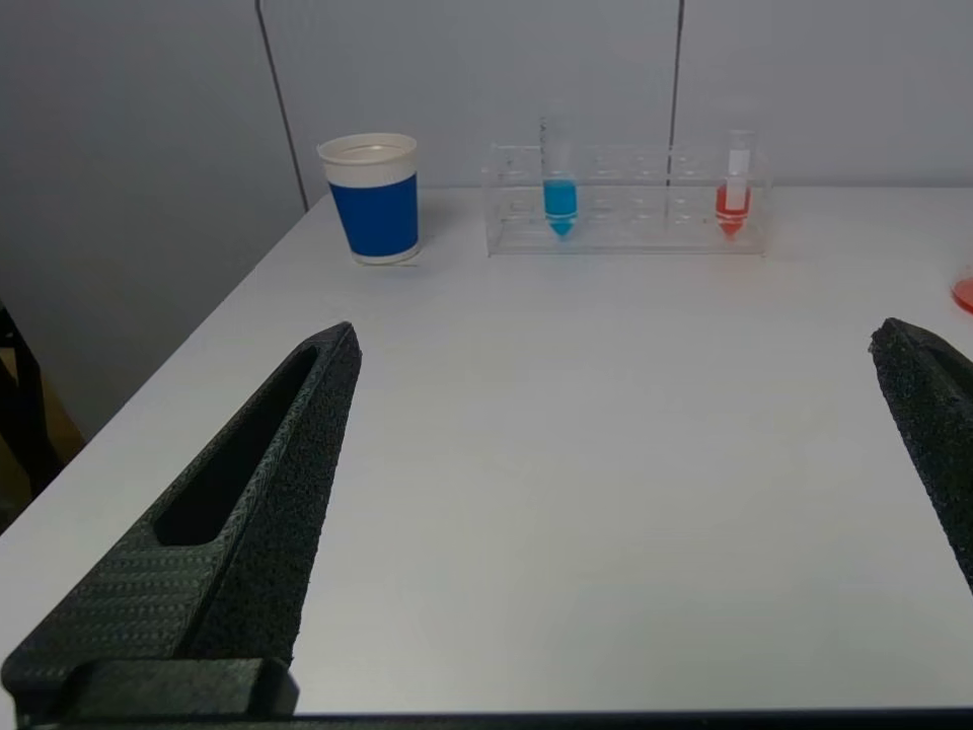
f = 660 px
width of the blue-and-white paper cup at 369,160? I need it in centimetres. Around 6.5 centimetres, I'd say.
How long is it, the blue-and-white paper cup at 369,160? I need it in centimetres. Probably 11.1 centimetres.
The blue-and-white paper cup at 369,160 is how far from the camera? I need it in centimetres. The camera is 49.8 centimetres from the blue-and-white paper cup at 369,160.
